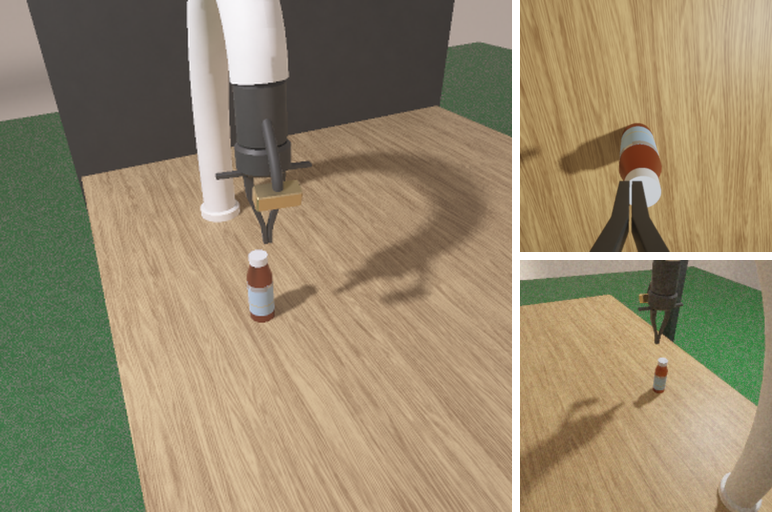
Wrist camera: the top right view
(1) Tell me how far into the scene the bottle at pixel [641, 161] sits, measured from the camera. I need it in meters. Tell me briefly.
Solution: The camera is separated from the bottle at pixel [641, 161] by 0.182 meters.
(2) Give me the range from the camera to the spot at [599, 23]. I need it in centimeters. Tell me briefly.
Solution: From the lens, the spot at [599, 23] is about 23.5 centimeters away.
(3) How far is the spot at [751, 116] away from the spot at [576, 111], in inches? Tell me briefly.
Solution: The estimated distance from the spot at [576, 111] to the spot at [751, 116] is 9.2 inches.
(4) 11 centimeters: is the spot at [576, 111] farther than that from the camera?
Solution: yep
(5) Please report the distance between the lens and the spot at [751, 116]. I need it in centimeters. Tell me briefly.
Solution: From the lens, the spot at [751, 116] is about 28.5 centimeters away.
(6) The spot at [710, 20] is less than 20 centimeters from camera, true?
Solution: nope
